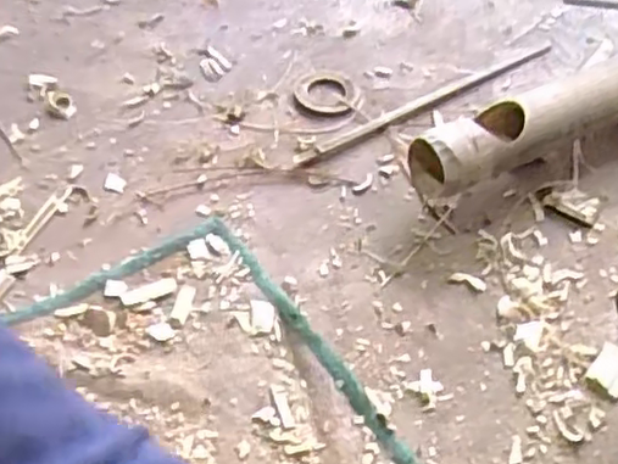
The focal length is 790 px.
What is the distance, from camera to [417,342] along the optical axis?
0.680 m

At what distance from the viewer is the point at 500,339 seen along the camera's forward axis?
0.684m

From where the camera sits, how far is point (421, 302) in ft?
2.306

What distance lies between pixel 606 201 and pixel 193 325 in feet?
1.365

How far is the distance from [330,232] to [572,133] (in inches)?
10.14

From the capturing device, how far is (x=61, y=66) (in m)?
0.852

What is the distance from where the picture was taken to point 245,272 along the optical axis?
70.7cm

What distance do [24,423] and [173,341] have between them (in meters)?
0.428

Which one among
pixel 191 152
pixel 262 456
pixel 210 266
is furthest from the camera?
pixel 191 152

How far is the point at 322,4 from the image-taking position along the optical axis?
955 mm

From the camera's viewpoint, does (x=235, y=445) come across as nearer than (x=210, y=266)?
Yes

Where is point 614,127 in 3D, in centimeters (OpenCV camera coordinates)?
(31.2, -10.7, 80.6)

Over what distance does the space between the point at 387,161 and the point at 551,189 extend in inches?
6.41

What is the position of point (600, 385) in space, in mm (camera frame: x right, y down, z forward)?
(240, 126, 660)

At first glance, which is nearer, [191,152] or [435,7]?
[191,152]

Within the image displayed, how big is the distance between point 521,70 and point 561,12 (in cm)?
12.6

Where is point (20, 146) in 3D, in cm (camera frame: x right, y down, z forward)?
(-28.9, -8.5, 79.0)

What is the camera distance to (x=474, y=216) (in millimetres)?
777

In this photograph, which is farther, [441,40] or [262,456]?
[441,40]

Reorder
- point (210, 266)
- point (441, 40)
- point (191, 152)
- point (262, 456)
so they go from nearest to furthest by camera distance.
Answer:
point (262, 456) < point (210, 266) < point (191, 152) < point (441, 40)

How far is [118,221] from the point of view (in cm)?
74.0

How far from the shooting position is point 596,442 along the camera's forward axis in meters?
0.630

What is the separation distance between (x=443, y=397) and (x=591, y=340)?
0.145m
